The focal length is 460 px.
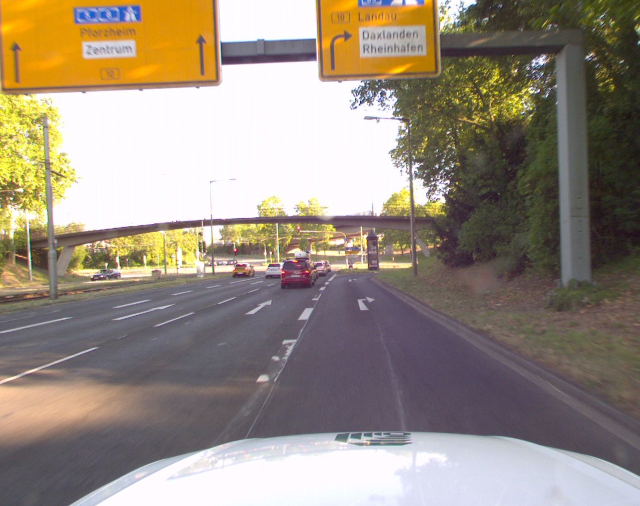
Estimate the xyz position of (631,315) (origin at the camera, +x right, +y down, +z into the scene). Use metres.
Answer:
(5.35, 1.05, 7.41)

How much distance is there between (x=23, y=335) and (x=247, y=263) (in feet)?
120

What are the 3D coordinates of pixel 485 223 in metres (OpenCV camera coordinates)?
(6.85, -1.16, 18.32)

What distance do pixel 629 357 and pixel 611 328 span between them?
2178 millimetres

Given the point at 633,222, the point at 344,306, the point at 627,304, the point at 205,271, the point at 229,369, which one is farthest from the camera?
the point at 205,271

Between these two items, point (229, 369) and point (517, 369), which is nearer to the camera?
point (517, 369)

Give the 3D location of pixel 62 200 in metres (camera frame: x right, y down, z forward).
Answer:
(-32.49, -6.61, 63.18)

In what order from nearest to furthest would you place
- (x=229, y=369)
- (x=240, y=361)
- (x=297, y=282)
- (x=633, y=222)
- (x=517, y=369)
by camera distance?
(x=517, y=369), (x=229, y=369), (x=240, y=361), (x=633, y=222), (x=297, y=282)

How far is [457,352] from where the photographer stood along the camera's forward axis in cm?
716

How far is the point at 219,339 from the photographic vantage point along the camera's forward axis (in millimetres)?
9564

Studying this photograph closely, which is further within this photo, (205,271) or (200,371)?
(205,271)

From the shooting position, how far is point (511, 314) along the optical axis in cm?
928

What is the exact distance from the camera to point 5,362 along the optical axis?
28.1ft

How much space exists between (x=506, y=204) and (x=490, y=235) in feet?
7.12

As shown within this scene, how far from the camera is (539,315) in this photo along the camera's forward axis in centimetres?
903

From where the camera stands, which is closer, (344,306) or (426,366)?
(426,366)

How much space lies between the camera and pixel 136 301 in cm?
2144

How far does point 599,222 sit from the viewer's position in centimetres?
1299

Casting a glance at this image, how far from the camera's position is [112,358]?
827 cm

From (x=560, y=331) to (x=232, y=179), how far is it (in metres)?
45.3

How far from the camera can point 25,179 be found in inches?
2059

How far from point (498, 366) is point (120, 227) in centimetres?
6044

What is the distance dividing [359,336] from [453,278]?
41.9ft
